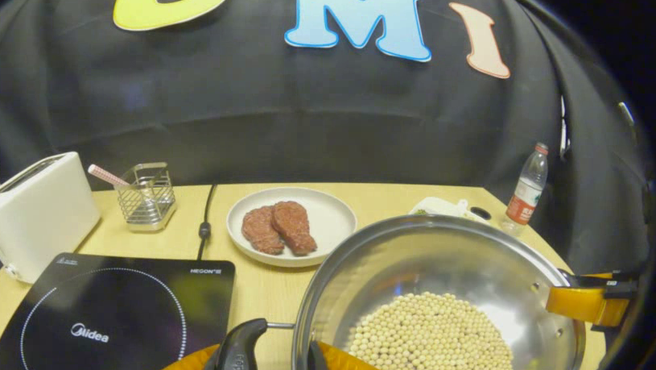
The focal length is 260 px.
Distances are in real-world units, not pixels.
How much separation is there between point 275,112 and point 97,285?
535mm

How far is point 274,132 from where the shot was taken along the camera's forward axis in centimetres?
60.8

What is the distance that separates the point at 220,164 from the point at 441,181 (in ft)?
2.118

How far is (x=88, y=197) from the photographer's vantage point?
0.339 meters

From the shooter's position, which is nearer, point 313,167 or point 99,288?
point 99,288

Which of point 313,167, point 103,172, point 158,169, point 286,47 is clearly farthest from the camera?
point 313,167

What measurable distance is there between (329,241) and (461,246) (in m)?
0.224

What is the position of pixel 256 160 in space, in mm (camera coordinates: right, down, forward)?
(-177, -74, 628)

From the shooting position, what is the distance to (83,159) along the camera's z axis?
456 millimetres

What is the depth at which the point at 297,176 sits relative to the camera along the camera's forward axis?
674 mm

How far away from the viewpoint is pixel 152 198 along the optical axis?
0.374 meters

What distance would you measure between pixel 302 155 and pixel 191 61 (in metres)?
0.384

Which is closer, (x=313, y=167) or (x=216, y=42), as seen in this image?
(x=216, y=42)

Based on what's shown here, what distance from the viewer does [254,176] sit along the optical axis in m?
0.647

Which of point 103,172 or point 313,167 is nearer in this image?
point 103,172

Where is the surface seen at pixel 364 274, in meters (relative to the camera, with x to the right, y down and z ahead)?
(0.034, 0.085, 0.208)

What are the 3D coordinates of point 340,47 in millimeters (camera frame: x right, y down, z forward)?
(49, -377, 545)

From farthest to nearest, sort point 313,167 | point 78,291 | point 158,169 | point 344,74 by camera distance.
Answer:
point 313,167 > point 344,74 > point 158,169 > point 78,291

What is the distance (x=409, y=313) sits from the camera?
212mm

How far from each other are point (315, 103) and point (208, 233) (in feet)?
1.371

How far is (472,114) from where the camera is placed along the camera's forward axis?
0.686m

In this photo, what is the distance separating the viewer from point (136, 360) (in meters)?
0.123

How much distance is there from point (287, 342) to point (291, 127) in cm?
52.5
